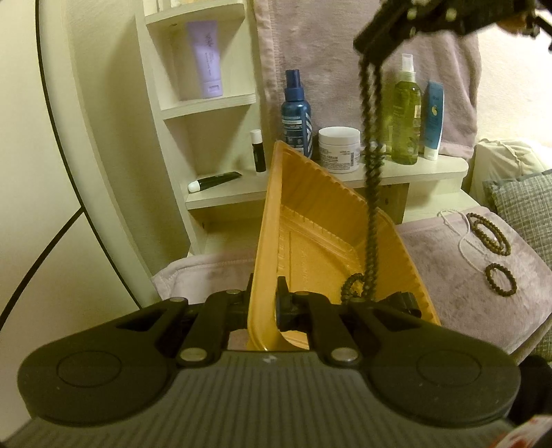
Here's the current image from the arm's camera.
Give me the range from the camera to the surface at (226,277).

Close to 0.349 metres.

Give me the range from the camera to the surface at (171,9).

Close to 0.204 metres.

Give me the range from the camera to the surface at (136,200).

Close to 0.450 metres.

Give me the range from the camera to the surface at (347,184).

Close to 0.351 metres.

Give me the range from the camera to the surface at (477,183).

Close to 0.461 metres.

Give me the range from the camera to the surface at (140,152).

Close to 0.403 metres.

